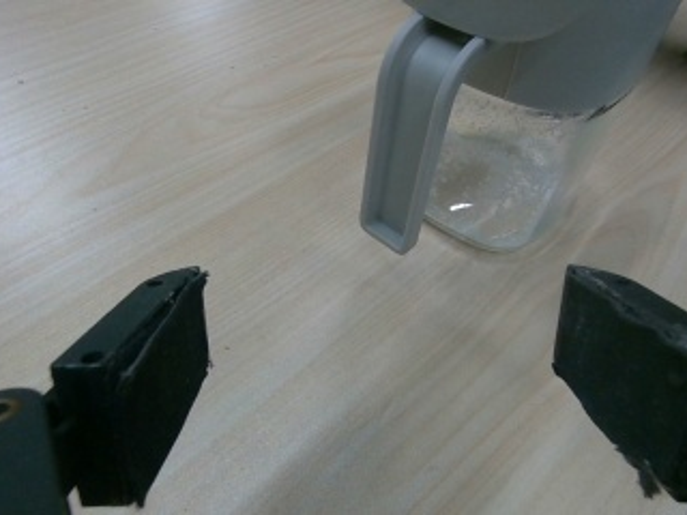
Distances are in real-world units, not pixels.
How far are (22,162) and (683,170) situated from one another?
324 mm

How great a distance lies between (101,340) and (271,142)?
0.182m

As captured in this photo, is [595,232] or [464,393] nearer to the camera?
[464,393]

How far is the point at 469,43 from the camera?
11.7cm

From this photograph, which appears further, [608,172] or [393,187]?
[608,172]

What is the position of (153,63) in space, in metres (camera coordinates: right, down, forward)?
(-0.116, -0.119, 0.284)

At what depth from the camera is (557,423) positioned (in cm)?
14.7

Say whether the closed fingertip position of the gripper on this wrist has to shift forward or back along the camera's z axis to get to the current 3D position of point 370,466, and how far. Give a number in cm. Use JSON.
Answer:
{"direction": "forward", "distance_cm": 2.5}

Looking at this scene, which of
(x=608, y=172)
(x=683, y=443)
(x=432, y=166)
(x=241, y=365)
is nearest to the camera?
(x=683, y=443)

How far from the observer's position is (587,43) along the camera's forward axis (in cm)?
12.3

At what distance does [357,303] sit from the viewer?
17.5 centimetres

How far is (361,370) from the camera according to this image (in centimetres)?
15.8

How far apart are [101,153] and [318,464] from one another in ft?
0.597

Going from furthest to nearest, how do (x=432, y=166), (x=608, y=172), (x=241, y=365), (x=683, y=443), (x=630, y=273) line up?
(x=608, y=172) > (x=630, y=273) > (x=241, y=365) > (x=432, y=166) > (x=683, y=443)

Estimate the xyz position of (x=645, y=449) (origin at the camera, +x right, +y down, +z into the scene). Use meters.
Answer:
(0.047, 0.030, 0.072)

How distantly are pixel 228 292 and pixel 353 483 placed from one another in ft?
0.268

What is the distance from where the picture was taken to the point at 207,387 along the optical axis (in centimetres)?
15.3

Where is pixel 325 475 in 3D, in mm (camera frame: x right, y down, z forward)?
(-5, 64, 137)

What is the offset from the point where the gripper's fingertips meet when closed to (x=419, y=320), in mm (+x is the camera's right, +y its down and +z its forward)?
(18, 16, 57)

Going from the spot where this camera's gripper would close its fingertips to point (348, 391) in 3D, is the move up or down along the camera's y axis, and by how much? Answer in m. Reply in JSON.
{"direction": "down", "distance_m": 0.037}

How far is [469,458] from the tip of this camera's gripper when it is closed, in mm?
66

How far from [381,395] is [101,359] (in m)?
0.104

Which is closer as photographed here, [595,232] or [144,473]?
[144,473]

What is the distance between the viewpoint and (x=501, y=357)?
16.2 centimetres

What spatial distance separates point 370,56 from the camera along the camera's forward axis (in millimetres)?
295

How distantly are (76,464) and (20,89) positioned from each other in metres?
0.276

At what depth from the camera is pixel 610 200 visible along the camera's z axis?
214mm
